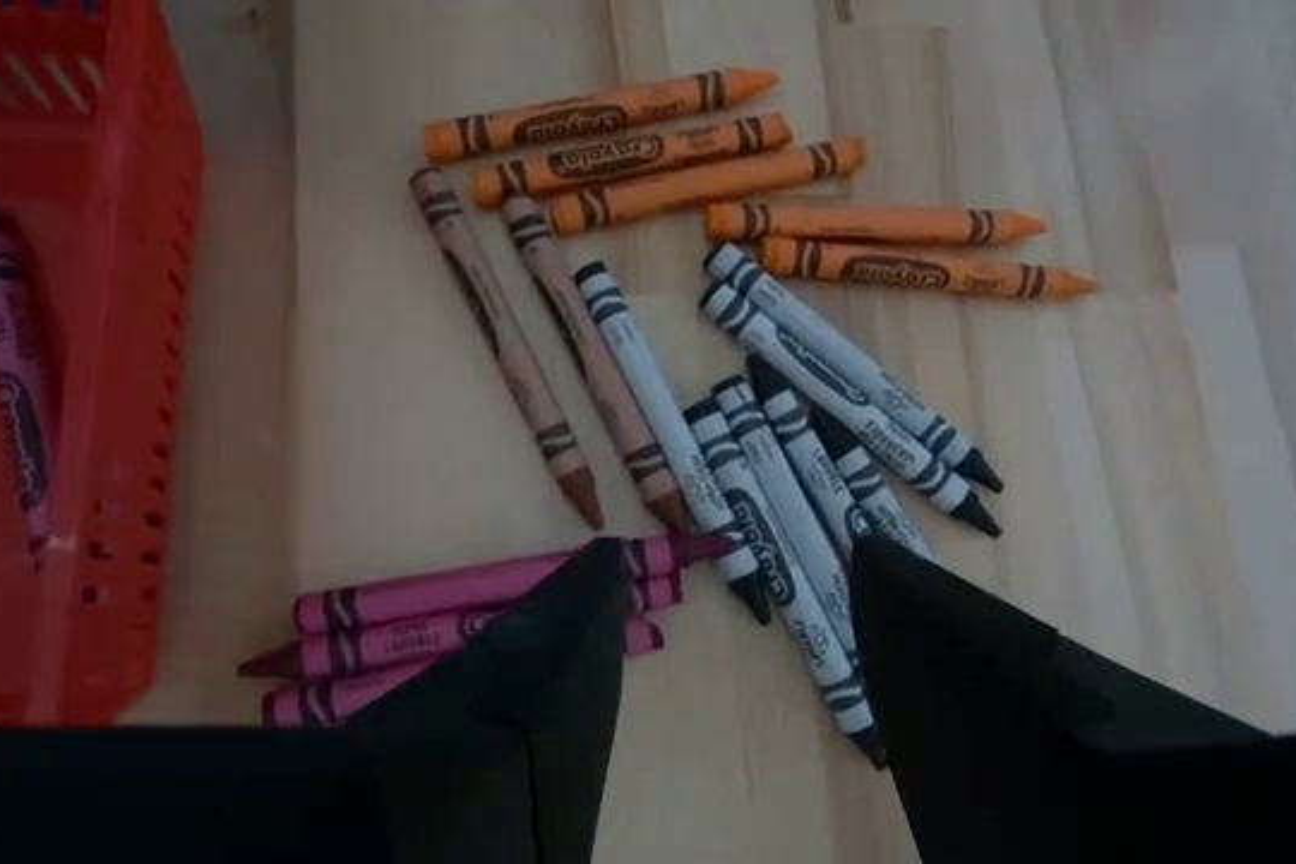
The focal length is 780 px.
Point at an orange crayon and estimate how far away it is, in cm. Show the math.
Location: (694, 94)
Edge pixels: (426, 145), (775, 80)
Span in pixels = sqrt((775 - 426)^2 + (145 - 80)^2) = 355 px
True span: about 9.0 cm
Depth = focal length * true span / span in pixels = 780 * 9.0 / 355 = 19.8 cm
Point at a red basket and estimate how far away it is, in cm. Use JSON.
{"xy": [39, 104], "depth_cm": 16.6}
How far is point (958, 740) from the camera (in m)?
0.075
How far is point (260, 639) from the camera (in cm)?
16.1
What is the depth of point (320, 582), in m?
0.165
